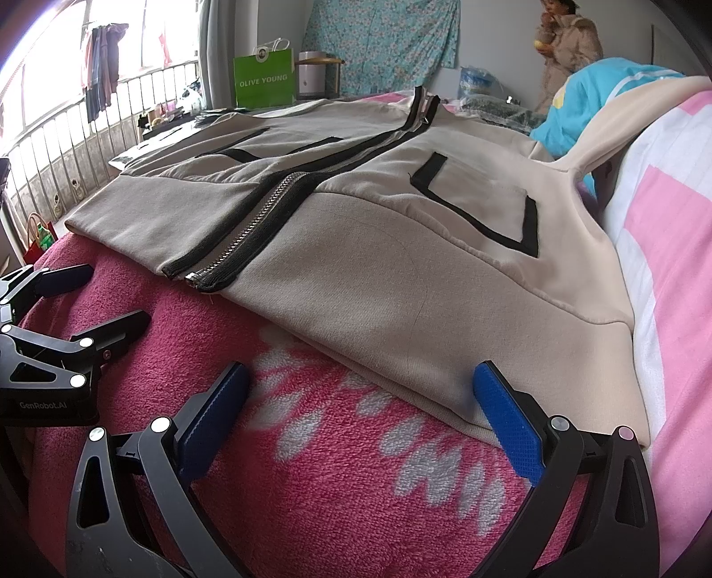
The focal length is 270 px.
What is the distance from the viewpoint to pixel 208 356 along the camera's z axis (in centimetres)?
10.2

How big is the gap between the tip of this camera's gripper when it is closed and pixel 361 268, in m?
0.048

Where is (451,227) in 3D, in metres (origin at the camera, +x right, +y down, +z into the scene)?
(0.052, -0.039, 0.159)

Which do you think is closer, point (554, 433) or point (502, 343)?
point (554, 433)

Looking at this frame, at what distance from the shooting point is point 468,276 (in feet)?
0.466

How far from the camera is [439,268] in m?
0.140

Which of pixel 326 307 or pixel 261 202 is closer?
pixel 326 307

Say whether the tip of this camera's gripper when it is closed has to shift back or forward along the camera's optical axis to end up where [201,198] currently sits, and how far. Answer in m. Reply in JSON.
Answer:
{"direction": "forward", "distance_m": 0.040}

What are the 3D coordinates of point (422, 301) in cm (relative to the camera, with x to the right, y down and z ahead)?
(2.6, 0.4, 12.5)

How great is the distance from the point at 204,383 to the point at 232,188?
0.140 metres

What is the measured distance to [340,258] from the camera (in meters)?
0.133

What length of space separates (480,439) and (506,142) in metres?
0.468

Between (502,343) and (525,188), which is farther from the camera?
(525,188)

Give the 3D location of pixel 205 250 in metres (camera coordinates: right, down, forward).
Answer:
(-0.087, -0.023, 0.131)

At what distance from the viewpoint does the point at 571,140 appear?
0.376 meters

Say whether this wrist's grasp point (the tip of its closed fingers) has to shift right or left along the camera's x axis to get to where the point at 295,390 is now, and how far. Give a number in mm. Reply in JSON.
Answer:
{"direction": "left", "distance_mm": 29}

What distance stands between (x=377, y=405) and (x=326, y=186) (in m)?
0.132

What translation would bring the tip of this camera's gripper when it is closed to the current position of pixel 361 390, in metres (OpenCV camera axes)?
(-0.003, 0.004, -0.020)

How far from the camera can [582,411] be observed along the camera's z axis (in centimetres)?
9.5

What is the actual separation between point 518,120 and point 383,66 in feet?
5.609

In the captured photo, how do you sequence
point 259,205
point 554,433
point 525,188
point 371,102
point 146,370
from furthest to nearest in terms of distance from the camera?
point 371,102 > point 525,188 > point 259,205 > point 146,370 > point 554,433

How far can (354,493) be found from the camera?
0.260 feet

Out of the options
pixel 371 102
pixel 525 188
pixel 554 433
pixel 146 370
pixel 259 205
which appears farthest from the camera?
pixel 371 102

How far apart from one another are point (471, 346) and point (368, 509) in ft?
0.261

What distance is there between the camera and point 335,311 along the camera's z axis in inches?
4.33

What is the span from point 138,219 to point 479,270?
9.66 inches

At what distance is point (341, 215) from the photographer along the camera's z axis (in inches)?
5.95
